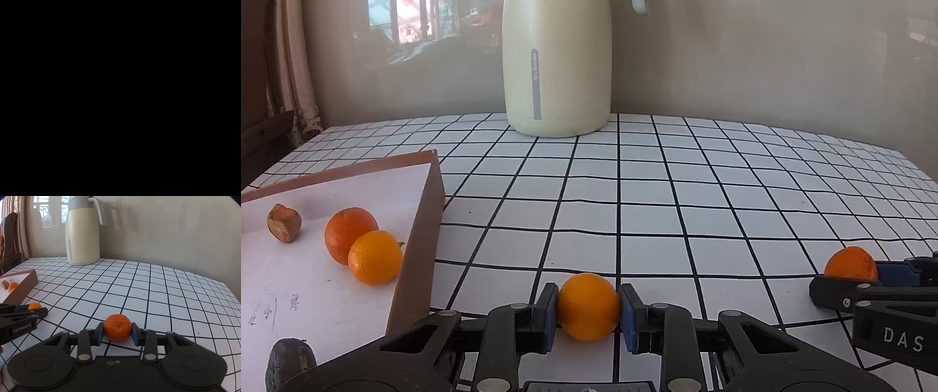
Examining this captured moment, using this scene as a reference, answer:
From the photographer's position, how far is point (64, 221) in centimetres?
42.8

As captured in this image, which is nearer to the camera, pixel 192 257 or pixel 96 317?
pixel 96 317

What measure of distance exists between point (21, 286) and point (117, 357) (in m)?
0.307

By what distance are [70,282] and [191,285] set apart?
372 millimetres

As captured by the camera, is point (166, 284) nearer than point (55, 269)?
Yes

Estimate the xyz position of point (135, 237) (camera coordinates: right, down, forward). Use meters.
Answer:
(0.072, -0.247, 0.405)

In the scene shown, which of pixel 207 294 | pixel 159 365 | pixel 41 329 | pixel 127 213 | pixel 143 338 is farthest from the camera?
pixel 127 213

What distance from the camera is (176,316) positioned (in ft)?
0.655

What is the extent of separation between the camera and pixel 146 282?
30.2cm

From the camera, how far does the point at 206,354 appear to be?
4.8 centimetres

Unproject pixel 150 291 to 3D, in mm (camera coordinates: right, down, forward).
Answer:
(80, -18, 270)

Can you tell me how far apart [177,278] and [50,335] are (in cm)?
38.6

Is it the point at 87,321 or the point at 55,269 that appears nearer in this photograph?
the point at 87,321

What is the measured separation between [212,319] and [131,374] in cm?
25.5

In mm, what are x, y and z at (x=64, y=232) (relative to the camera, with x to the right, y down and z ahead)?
(-278, -344, 464)

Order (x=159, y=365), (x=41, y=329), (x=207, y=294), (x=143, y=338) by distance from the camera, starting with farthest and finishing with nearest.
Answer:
(x=207, y=294) → (x=41, y=329) → (x=143, y=338) → (x=159, y=365)

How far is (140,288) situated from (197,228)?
1.187ft

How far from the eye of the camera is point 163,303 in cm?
23.1

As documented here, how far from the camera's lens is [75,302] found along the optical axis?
229 millimetres

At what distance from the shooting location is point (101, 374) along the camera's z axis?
0.045 metres

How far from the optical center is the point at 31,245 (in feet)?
1.829

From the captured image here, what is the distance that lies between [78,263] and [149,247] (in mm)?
288

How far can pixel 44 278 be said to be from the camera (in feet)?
1.064
